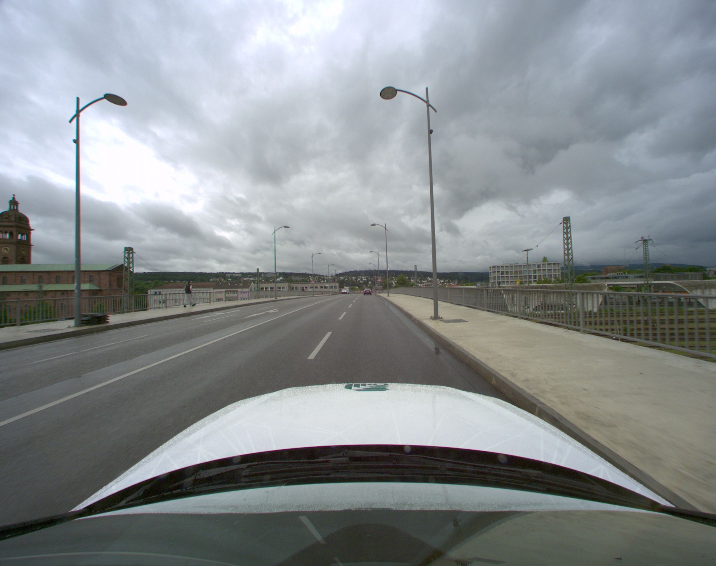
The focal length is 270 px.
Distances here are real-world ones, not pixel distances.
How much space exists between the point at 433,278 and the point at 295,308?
33.0 ft

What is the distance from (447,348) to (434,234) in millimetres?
5014

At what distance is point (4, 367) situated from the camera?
19.1 ft

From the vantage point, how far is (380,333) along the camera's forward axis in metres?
8.45

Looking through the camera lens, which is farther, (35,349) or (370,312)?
(370,312)

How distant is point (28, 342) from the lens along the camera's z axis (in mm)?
8038

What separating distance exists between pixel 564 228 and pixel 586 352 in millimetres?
23082

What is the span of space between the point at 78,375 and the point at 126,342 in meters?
3.40

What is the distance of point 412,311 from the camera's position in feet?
42.7

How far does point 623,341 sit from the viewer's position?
5136 millimetres

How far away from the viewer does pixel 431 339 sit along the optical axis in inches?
301

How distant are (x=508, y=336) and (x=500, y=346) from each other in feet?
3.56

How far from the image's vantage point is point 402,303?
17.8 meters

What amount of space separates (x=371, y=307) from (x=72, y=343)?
43.3ft

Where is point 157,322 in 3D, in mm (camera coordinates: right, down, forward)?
(-9721, 1910, 12653)

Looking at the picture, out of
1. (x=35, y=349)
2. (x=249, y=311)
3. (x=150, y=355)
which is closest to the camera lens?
(x=150, y=355)

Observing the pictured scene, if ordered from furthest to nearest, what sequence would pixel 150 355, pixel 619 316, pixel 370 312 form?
pixel 370 312, pixel 150 355, pixel 619 316

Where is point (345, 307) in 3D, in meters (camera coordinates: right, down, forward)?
(-1.09, 1.66, 17.17)

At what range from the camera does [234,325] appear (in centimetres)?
1026

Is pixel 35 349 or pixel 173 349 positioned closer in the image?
pixel 173 349

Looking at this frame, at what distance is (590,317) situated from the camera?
233 inches

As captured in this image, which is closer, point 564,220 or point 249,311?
point 249,311

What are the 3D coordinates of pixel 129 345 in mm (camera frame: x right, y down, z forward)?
(-6490, 1756, 7430)
